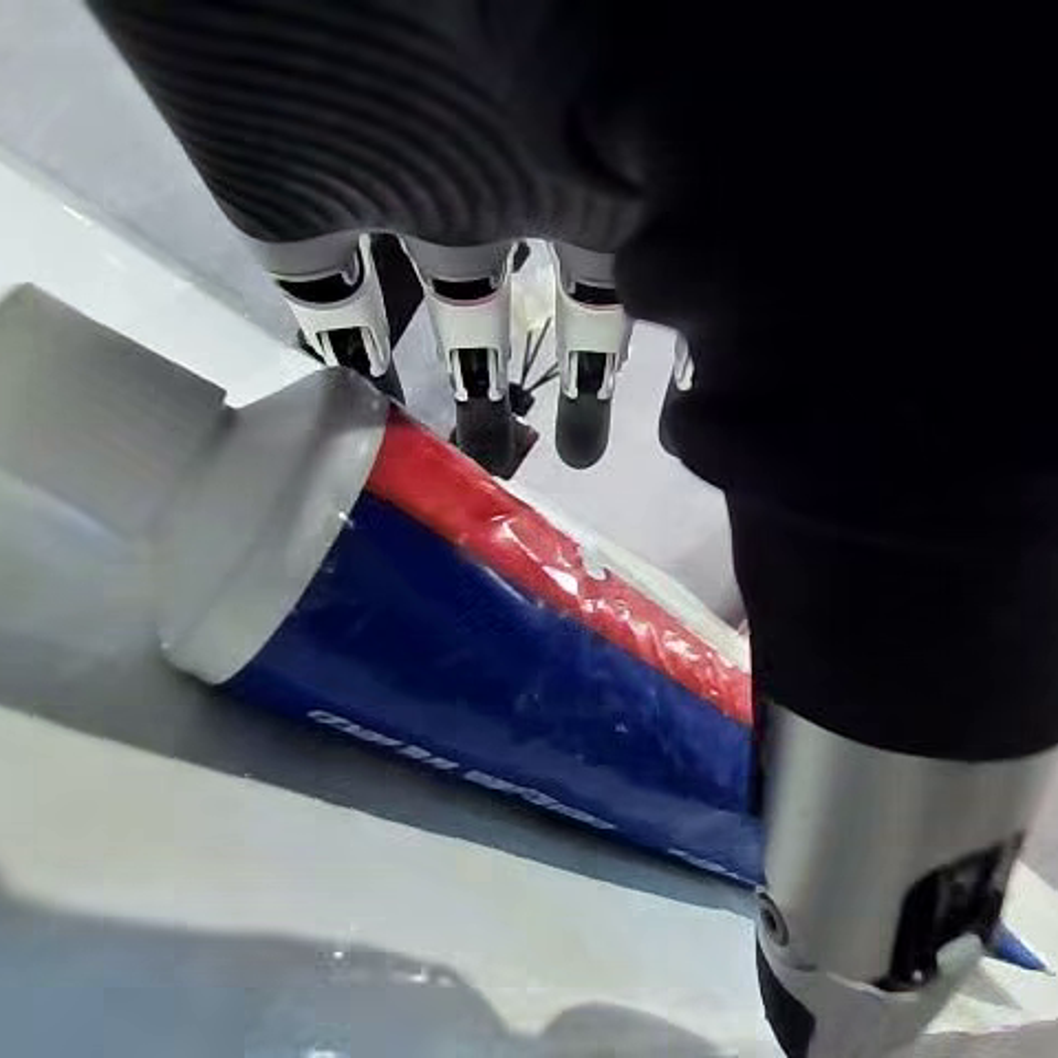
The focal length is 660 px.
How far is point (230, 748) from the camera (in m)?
0.098
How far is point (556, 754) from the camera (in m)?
0.120
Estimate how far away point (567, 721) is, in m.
0.119
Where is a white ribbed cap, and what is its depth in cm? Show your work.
Position in the image: (51, 395)
Endpoints: (35, 484), (119, 336)
Size in pixels = √((119 − 35)² + (484 − 336)²) = 170 px
Physical size ≈ 2.4 cm
Distance from the camera = focal length × physical size / size in pixels = 660 × 2.4 / 170 = 9.3 cm
